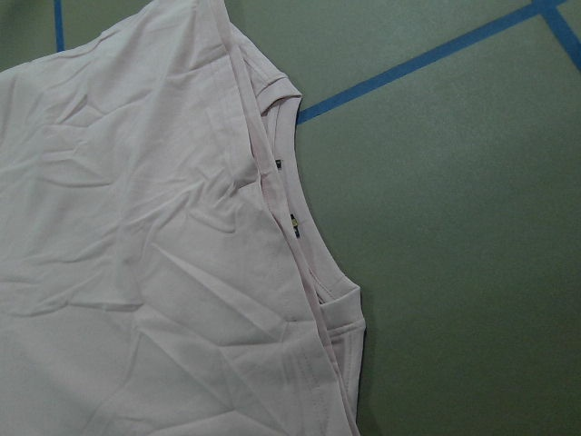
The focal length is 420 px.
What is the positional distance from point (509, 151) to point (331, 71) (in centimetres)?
13.9

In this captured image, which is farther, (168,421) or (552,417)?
(168,421)

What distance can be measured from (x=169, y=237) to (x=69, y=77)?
226mm

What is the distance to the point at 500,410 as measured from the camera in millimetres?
219

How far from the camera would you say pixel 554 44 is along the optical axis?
26.5 cm

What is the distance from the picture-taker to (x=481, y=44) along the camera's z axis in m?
0.282

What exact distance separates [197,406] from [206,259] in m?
0.098

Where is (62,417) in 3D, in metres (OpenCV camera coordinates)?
(-0.169, 0.148, 0.307)

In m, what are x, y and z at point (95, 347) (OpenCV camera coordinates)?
(-0.148, 0.099, 0.317)

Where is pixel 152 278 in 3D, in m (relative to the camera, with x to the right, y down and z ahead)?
(-0.105, 0.047, 0.317)

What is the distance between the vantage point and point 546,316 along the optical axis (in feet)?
0.737

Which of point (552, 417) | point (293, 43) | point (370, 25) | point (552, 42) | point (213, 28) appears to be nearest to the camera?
point (552, 417)

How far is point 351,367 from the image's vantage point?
0.819 feet

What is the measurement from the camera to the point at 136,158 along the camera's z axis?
35.8cm

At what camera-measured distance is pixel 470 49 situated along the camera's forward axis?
0.283 meters

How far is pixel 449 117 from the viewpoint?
275 mm

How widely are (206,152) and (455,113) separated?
7.29 inches

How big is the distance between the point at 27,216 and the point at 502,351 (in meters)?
0.395

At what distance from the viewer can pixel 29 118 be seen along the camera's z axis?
42.3cm

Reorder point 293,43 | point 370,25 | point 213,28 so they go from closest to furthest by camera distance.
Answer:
point 370,25
point 293,43
point 213,28

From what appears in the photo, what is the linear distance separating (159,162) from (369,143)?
0.568 ft

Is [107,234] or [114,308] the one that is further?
[107,234]

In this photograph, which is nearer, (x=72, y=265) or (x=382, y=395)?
(x=382, y=395)
